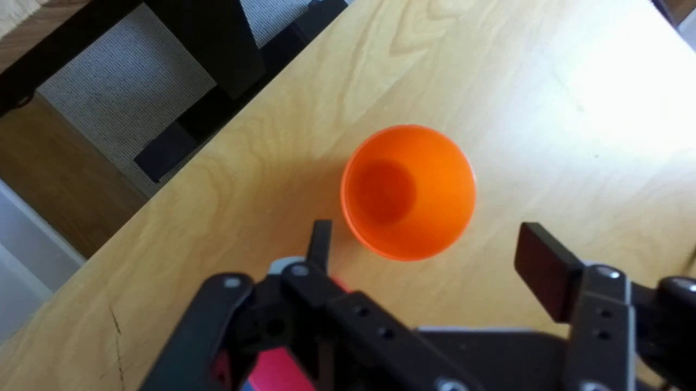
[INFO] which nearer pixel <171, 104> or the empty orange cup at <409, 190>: The empty orange cup at <409, 190>.
